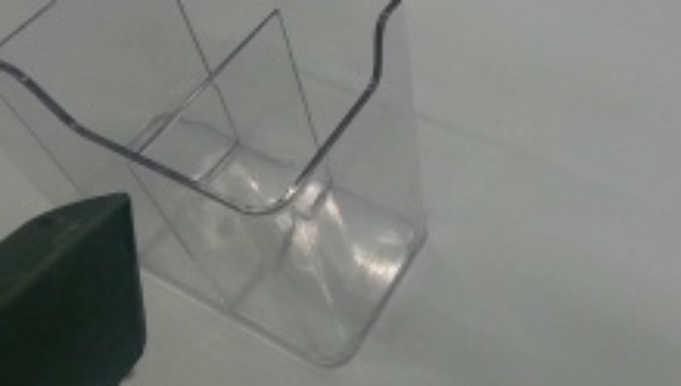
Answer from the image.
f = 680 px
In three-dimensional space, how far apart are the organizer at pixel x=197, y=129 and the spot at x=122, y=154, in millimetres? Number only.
29
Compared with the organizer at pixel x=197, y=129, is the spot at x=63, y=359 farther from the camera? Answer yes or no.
No
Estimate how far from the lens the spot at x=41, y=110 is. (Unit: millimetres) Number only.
161
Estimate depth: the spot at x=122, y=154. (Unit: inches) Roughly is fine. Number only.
6
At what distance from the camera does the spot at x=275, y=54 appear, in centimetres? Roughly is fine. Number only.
19
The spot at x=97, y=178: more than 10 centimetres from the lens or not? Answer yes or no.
Yes
